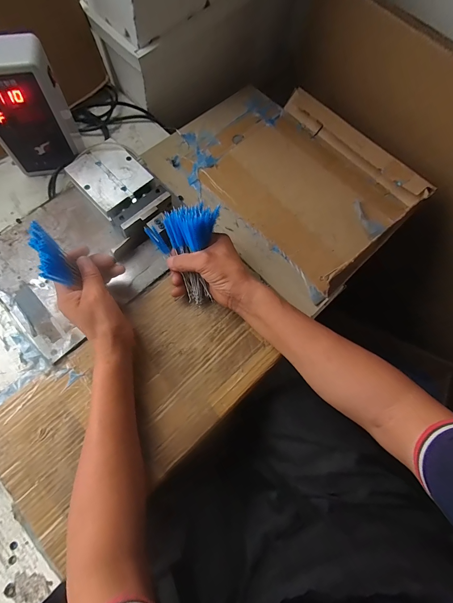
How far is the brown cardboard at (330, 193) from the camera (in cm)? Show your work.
Edges: (253, 96), (400, 223)
True span ~ 34.3 cm
Span in the image = sqrt((400 - 253)**2 + (223 - 96)**2) = 194 px
Focal length ~ 290 px
Distance from the camera = focal length * true span / span in the image = 290 * 34.3 / 194 = 51.3 cm
